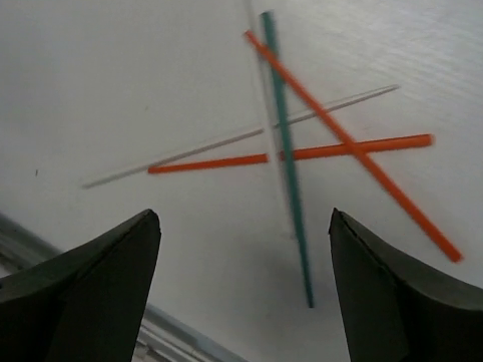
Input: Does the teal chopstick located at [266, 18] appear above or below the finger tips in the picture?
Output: The teal chopstick located at [266, 18] appears above the finger tips in the picture.
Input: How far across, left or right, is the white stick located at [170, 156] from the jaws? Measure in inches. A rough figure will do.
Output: That's 2 inches to the left.
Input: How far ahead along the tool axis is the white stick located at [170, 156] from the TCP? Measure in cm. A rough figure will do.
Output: Approx. 10 centimetres.
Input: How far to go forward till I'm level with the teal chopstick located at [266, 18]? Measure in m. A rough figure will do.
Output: 0.15 metres along the approach axis.
